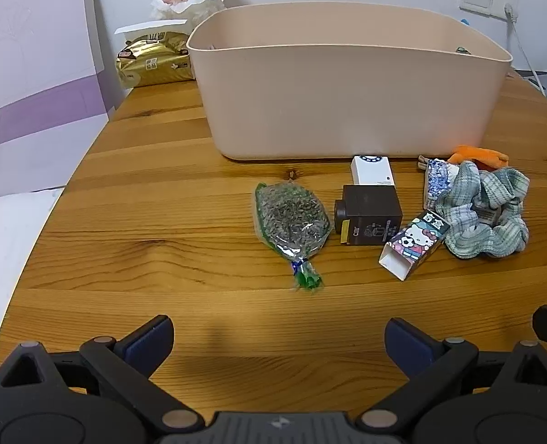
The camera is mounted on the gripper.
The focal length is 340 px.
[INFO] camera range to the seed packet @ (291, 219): 9.3 inches.
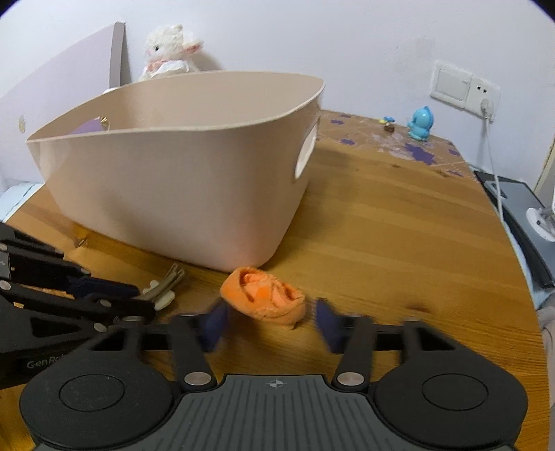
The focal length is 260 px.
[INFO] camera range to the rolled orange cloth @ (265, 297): 5.4 inches.
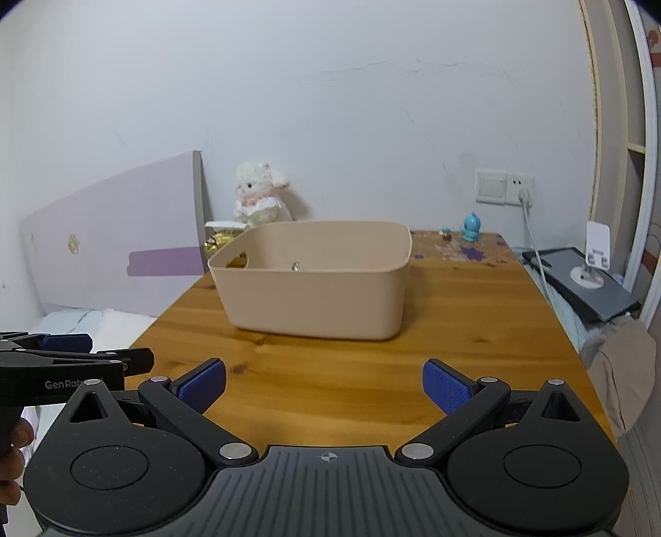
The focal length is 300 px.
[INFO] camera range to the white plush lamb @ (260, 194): 29.5 inches.
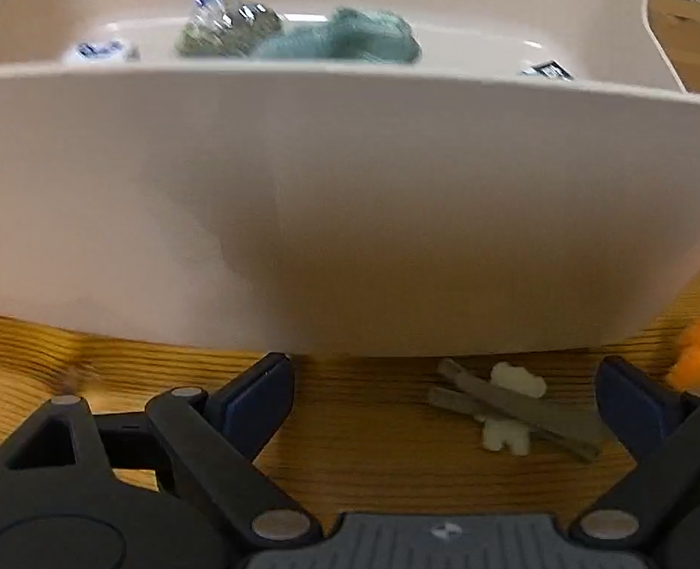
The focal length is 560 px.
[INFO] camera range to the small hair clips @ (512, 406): 6.4 inches.
